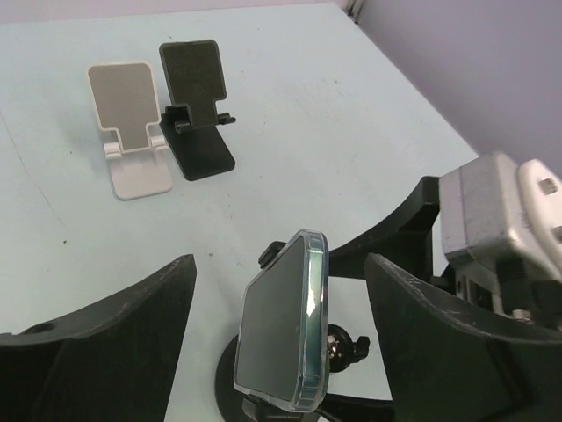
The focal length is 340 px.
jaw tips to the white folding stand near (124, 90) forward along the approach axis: 9.7 inches
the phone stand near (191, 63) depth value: 15.2 inches
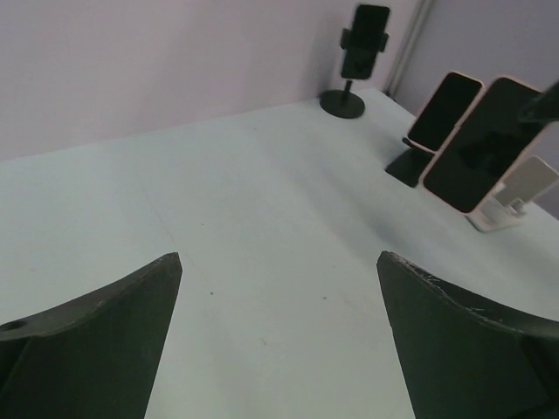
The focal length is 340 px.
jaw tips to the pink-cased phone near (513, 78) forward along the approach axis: 9.9 inches
